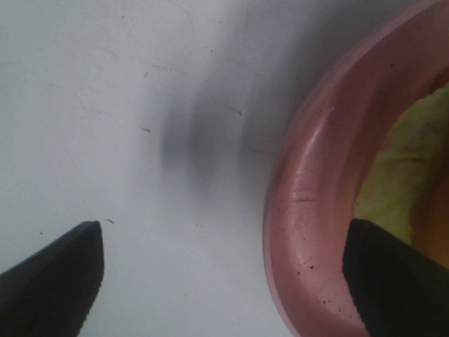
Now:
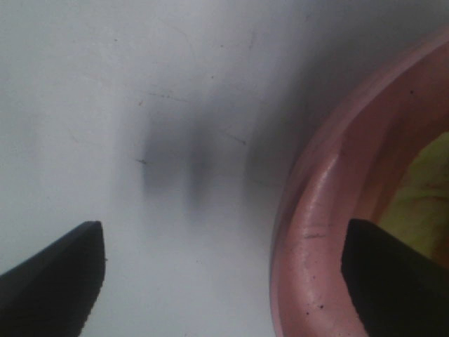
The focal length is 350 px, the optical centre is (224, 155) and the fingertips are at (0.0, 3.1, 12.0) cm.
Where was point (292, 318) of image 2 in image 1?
[285, 278]
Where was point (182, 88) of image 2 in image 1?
[183, 61]
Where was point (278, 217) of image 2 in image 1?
[269, 182]
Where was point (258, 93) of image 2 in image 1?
[252, 66]
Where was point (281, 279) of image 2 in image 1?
[274, 240]
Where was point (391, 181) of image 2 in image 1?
[373, 146]
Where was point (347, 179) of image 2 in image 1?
[334, 146]
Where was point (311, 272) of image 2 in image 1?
[302, 233]
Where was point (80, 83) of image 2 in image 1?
[91, 56]
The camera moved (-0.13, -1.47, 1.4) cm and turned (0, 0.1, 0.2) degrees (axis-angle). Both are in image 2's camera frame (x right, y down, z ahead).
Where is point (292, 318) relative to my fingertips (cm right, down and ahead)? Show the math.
Match in image 1: (285, 278)
Lens distortion: small
With the camera's turn undone = (285, 278) rotated by (0, -0.1, -0.2) degrees = (285, 278)
Disparity in y = 278 - 318 = -40 px
Pixels from centre = 278 - 155 = 123 px
Depth = (focal length * move down - pixels from centre * move ahead) / disparity = (350 * (-1.47) - 123 * 1.4) / (-40) = (-514.5 - 172.2) / (-40) = -686.7 / (-40) = 17.2 cm
Right of the camera = (x - centre x) * depth / focal length = (292 - 224) * 17.2 / 350 = 3.3 cm
Down from the camera = (y - centre y) * depth / focal length = (318 - 155) * 17.2 / 350 = 8.0 cm
From the fingertips = (right, down, depth) - fingertips = (3.3, 8.0, 17.2) - (0.0, 3.1, 12.0) = (3.3, 4.9, 5.2) cm
Between the fingers? no
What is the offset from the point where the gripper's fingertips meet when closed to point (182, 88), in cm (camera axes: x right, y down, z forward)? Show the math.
Match in image 1: (183, 61)
Lens distortion: small
With the camera's turn undone = (183, 61) rotated by (0, -0.1, -0.2) degrees = (182, 61)
Disparity in y = 61 - 88 = -27 px
Pixels from centre = 61 - 155 = -94 px
Depth = (focal length * move down - pixels from centre * move ahead) / disparity = (350 * (-1.47) - (-94) * 1.4) / (-27) = (-514.5 - (-131.6)) / (-27) = -382.9 / (-27) = 14.2 cm
Right of the camera = (x - centre x) * depth / focal length = (182 - 224) * 14.2 / 350 = -1.7 cm
Down from the camera = (y - centre y) * depth / focal length = (88 - 155) * 14.2 / 350 = -2.7 cm
From the fingertips = (right, down, depth) - fingertips = (-1.7, -2.7, 14.2) - (0.0, 3.1, 12.0) = (-1.7, -5.8, 2.2) cm
Between the fingers? no
